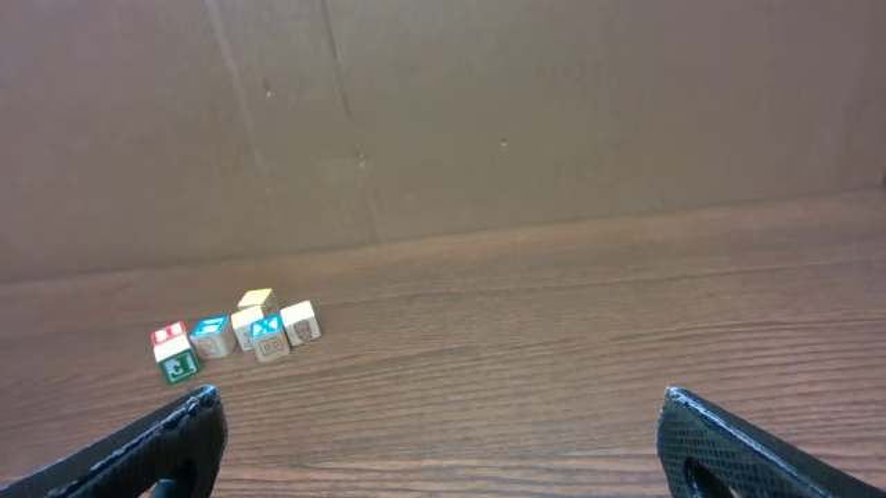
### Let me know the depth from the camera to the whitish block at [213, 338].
approx. 44.1 centimetres

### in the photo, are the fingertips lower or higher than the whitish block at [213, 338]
lower

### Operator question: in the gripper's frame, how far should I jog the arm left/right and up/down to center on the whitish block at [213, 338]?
22.4 centimetres left, then 19.4 centimetres down

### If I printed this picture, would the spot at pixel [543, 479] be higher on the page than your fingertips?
no

